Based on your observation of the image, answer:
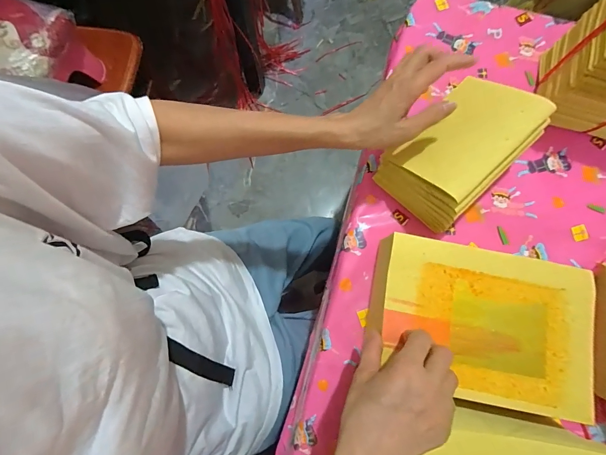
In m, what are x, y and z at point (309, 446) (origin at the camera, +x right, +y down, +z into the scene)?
(0.007, 0.261, 0.384)

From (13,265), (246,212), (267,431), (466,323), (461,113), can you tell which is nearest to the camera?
(13,265)

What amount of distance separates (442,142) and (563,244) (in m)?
0.23

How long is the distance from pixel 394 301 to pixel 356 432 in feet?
0.46

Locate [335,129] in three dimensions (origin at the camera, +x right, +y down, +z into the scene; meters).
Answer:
(0.035, -0.106, 0.348)

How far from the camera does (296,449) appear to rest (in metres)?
0.38

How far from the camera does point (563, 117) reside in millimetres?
434

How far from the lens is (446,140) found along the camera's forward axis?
384 mm

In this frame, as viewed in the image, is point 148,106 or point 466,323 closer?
point 148,106

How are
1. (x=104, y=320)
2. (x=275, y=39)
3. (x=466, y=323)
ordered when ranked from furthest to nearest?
(x=275, y=39)
(x=466, y=323)
(x=104, y=320)

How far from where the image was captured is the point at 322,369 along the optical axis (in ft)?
1.34

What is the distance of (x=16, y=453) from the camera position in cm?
15.8

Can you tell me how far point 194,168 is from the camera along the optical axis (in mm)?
735

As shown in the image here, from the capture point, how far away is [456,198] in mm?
350

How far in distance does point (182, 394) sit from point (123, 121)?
0.33 meters

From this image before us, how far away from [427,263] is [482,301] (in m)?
0.07

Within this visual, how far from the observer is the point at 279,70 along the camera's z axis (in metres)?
1.30

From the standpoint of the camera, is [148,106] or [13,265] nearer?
[13,265]

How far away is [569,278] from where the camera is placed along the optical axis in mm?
358

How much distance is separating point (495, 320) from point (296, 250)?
1.317ft

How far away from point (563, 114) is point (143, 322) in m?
0.56

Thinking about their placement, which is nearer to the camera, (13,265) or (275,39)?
(13,265)

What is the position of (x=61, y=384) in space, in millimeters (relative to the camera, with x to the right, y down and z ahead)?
(-144, 94, 193)
